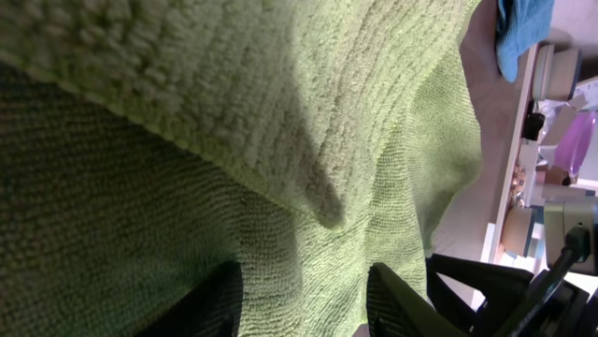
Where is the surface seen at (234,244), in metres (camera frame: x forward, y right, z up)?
(0.091, -0.020, -0.023)

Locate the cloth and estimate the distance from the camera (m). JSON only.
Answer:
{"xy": [304, 304], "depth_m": 0.120}

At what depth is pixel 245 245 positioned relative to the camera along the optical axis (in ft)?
0.307

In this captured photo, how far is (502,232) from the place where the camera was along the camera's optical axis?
101.6 cm

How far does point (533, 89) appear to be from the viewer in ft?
3.256

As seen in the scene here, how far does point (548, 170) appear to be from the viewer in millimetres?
1388

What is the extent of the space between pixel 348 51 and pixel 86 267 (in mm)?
101

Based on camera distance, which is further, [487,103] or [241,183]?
[487,103]

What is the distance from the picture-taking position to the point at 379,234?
0.166 m

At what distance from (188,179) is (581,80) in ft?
5.299

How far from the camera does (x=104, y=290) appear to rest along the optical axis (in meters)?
0.065

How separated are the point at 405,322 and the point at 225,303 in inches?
1.74

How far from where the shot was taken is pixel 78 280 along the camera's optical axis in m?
0.061

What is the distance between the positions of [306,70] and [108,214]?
0.065 m

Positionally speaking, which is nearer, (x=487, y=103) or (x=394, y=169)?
(x=394, y=169)

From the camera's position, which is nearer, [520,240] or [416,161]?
[416,161]

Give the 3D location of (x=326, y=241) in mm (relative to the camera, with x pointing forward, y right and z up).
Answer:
(128, 11, -31)

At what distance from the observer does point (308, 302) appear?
0.123 m
